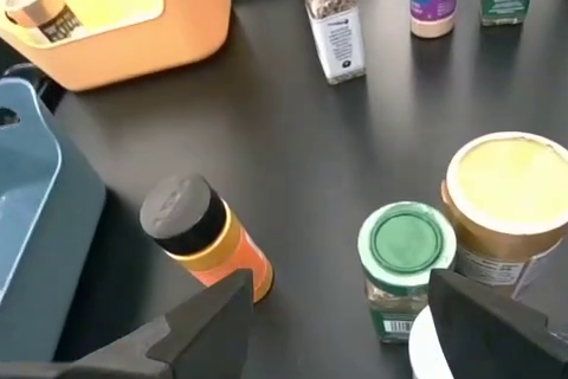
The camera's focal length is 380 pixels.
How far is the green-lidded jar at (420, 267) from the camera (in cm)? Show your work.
True size ≈ 3.7 cm
Edge pixels: (367, 278), (452, 262)
Apparent size = √((452 − 367)² + (278 − 262)²) = 86 px
Distance = focal length × true size ÷ apparent size = 380 × 3.7 ÷ 86 = 16.3 cm
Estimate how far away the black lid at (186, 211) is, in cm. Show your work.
True size ≈ 4.2 cm
Edge pixels: (153, 240), (213, 189)
Apparent size = √((213 − 153)² + (240 − 189)²) = 79 px
Distance = focal length × true size ÷ apparent size = 380 × 4.2 ÷ 79 = 20.2 cm
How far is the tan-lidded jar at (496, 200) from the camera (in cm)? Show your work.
True size ≈ 5.7 cm
Edge pixels: (448, 170), (560, 240)
Apparent size = √((560 − 448)² + (240 − 170)²) = 132 px
Distance = focal length × true size ÷ apparent size = 380 × 5.7 ÷ 132 = 16.4 cm
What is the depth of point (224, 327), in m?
0.079
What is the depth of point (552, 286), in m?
0.252
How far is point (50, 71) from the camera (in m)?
0.477
